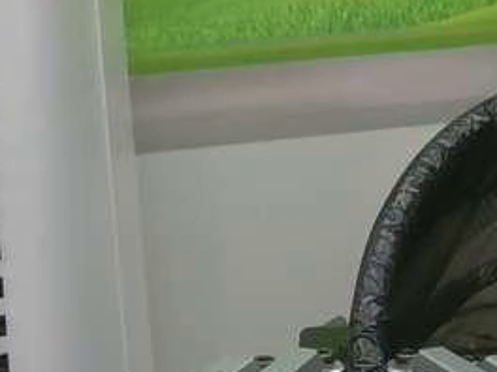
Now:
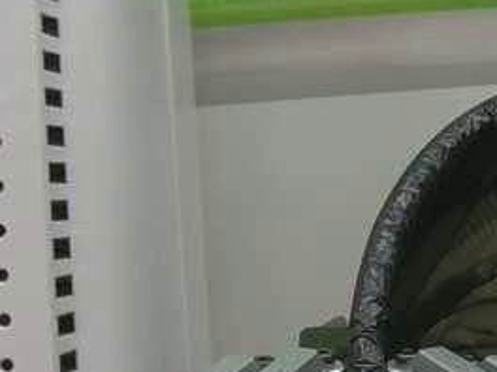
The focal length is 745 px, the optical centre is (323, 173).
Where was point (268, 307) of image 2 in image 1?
[216, 353]
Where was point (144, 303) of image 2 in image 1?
[88, 369]
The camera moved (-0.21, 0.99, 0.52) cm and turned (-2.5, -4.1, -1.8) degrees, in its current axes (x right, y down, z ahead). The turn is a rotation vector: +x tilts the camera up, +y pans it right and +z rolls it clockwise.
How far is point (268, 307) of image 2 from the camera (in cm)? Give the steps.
Same point in image 1: (216, 353)
Lens distortion: small
With the camera's turn undone = (216, 353) rotated by (2.5, 4.1, 1.8) degrees = (266, 315)
Shift in y = 315 − 307 = 8 px, too small to triangulate
Depth ≈ 75.9 cm
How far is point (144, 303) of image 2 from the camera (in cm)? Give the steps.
Same point in image 1: (88, 369)
Lens distortion: small
With the camera's turn undone = (88, 369) rotated by (2.5, 4.1, 1.8) degrees = (142, 325)
Shift in y = 325 − 303 = 22 px
Pixels from centre = 325 − 173 = 152 px
Depth = (focal length × move down − pixels from centre × move ahead) ÷ shift = (745 × 0.99 − 152 × 0.52) ÷ 22 = (737.55 − 79.04) ÷ 22 = 658.51 ÷ 22 = 29.9 cm
